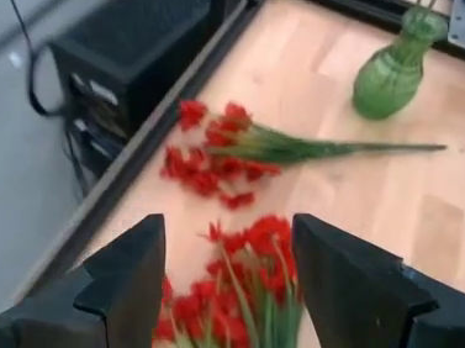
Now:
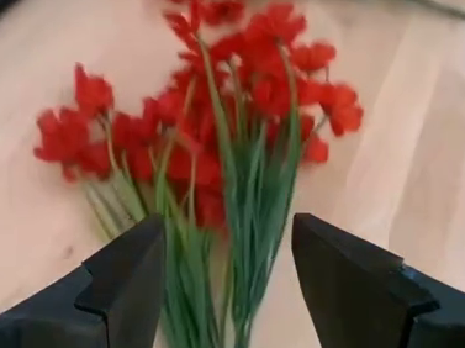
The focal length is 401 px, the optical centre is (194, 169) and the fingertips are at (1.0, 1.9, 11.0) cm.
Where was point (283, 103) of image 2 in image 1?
[281, 278]
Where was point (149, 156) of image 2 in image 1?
[199, 323]
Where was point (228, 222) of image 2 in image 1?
out of view
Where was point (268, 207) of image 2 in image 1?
out of view
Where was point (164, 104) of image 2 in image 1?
[204, 286]
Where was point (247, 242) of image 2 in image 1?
out of view
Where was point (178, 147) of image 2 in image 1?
[216, 319]
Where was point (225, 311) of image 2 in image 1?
out of view
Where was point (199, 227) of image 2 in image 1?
out of view
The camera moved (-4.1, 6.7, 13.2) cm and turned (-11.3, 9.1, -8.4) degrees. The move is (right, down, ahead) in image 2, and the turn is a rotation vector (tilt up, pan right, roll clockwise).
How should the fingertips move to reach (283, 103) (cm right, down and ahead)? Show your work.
Match in image 1: (281, 278)
Lens distortion: small
Corrected for the turn = (281, 278) rotated by (11.3, -9.1, 8.4) degrees = (204, 202)
Shift in y = 202 - 103 = 99 px
Pixels from centre = 202 - 169 = 33 px
Depth = (focal length * move down - pixels from centre * move ahead) / shift = (401 * 6.7 - 33 * 13.2) / 99 = (2686.7 - 435.6) / 99 = 2251.1 / 99 = 22.7 cm
Right of the camera = (x - centre x) * depth / focal length = (283 - 194) * 22.7 / 401 = 5.0 cm
Down from the camera = (y - centre y) * depth / focal length = (103 - 169) * 22.7 / 401 = -3.7 cm
Offset = (right, down, depth) - fingertips = (5.0, -3.7, 22.7) - (1.0, 1.9, 11.0) = (4.0, -5.6, 11.7) cm
If I closed now, would that point be between the fingertips? no
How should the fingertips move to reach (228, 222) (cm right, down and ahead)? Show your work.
Match in image 1: out of view, so can't triangulate
Depth: about 22.4 cm
Right of the camera = (x - centre x) * depth / focal length = (228 - 194) * 22.4 / 401 = 1.9 cm
Down from the camera = (y - centre y) * depth / focal length = (222 - 169) * 22.4 / 401 = 3.0 cm
Offset = (right, down, depth) - fingertips = (1.9, 3.0, 22.4) - (1.0, 1.9, 11.0) = (0.9, 1.1, 11.4) cm
If I closed now, would that point be between the fingertips? no
